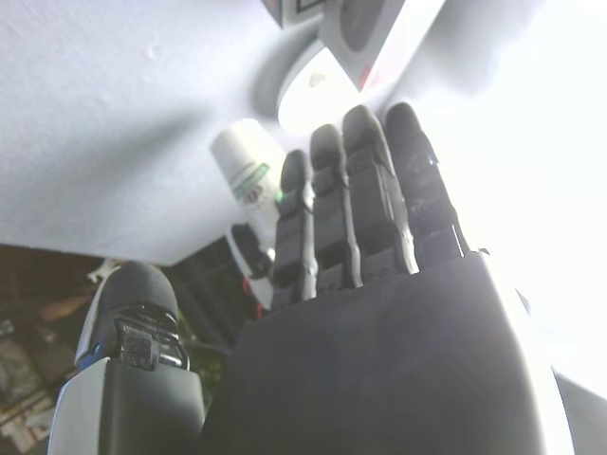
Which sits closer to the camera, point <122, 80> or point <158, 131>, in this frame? Point <122, 80> is in front.
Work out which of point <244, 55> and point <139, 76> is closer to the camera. Point <139, 76> is nearer the lens.
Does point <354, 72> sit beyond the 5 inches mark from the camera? yes
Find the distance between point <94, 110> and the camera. Around 9.5 inches.
